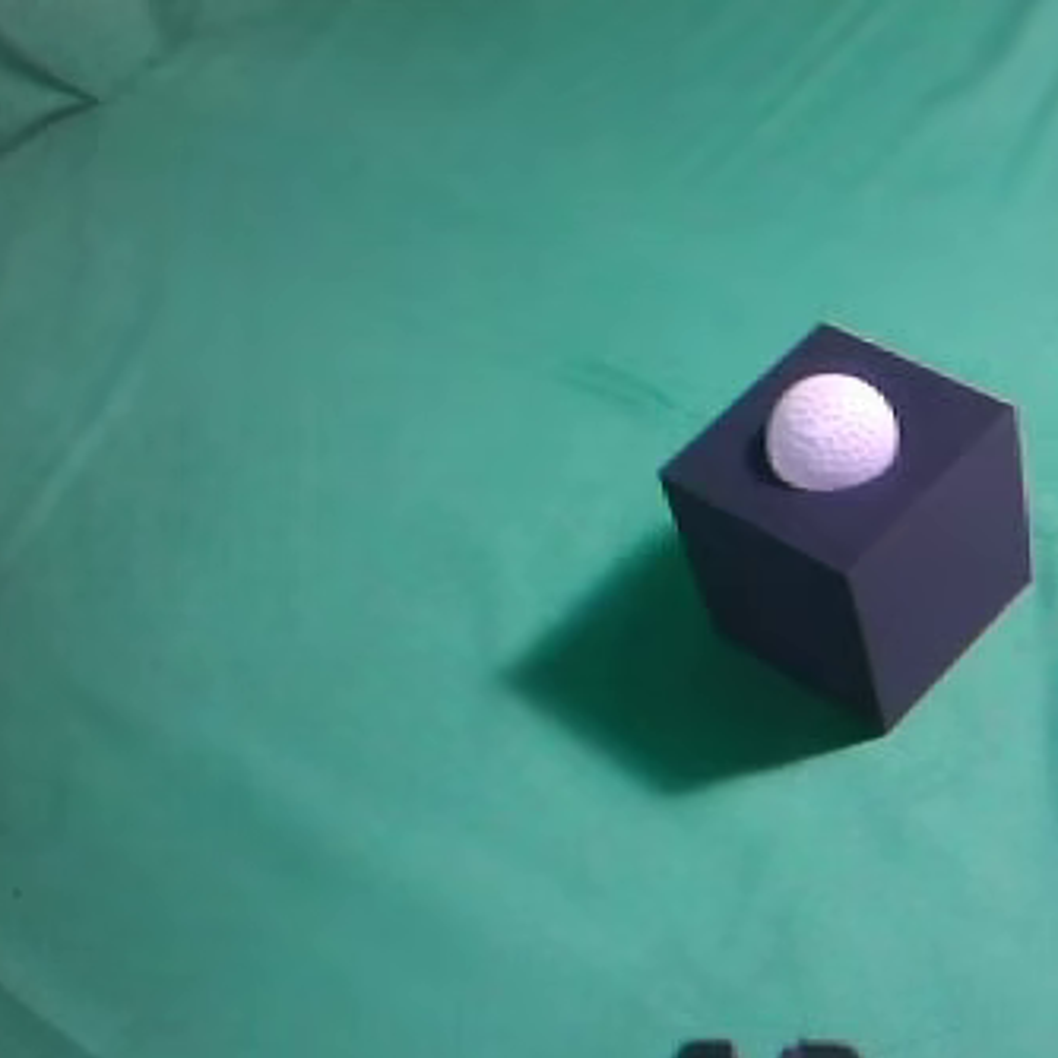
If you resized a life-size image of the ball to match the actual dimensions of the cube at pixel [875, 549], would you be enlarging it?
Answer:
Yes
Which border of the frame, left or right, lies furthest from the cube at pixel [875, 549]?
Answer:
Left
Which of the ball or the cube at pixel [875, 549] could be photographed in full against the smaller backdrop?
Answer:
The ball
